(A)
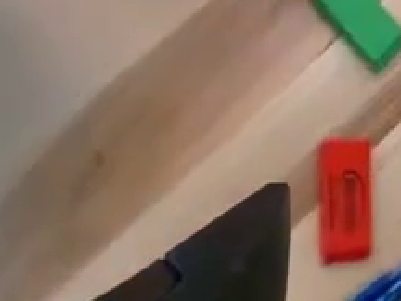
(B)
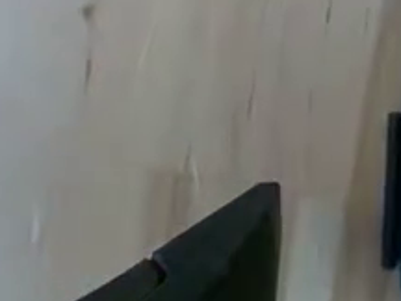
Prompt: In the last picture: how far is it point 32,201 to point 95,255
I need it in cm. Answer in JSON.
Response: {"answer_cm": 1.7}

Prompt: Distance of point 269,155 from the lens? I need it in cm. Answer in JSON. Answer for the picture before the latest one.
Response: {"answer_cm": 24.1}

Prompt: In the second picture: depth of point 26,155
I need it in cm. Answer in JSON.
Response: {"answer_cm": 13.5}

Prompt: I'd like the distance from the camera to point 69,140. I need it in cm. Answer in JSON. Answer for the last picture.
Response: {"answer_cm": 13.2}

